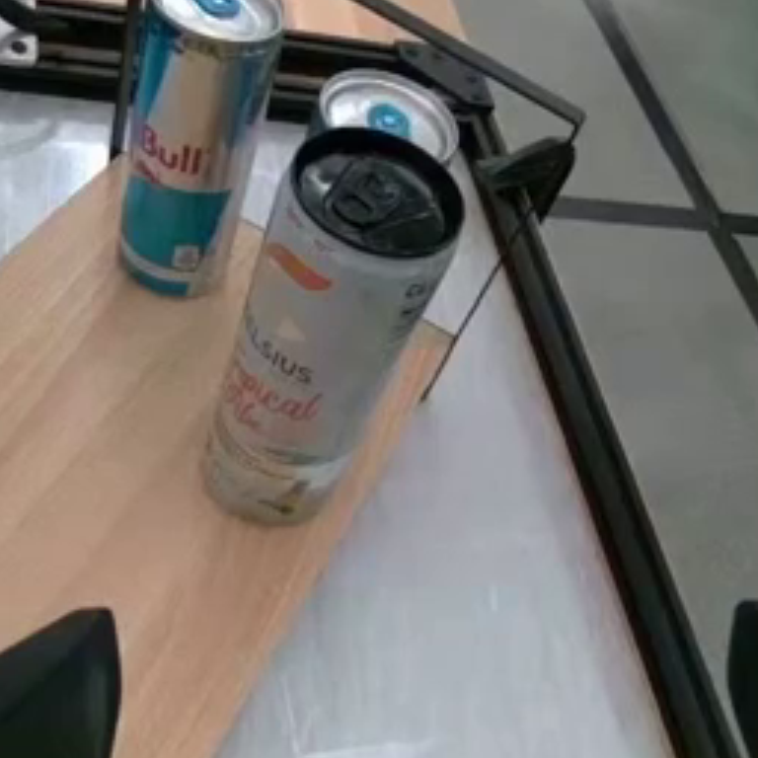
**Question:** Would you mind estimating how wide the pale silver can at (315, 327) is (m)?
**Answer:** Maybe 0.052 meters.

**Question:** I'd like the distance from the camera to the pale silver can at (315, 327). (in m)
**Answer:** Roughly 0.300 meters from the viewpoint.

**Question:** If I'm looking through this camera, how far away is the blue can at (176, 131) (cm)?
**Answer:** Roughly 36.3 centimeters.

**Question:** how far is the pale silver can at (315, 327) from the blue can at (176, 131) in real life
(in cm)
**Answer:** 11.9 centimeters or so.

